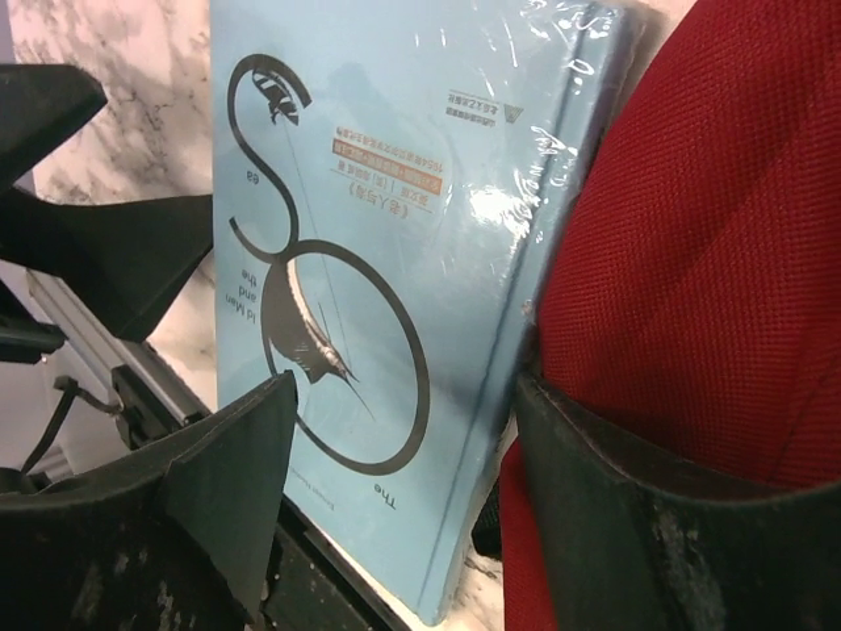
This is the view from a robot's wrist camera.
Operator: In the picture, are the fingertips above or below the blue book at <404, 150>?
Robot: below
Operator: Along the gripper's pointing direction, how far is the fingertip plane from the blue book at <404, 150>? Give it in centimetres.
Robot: roughly 4.6cm
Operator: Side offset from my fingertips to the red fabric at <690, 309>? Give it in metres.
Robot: right 0.058m
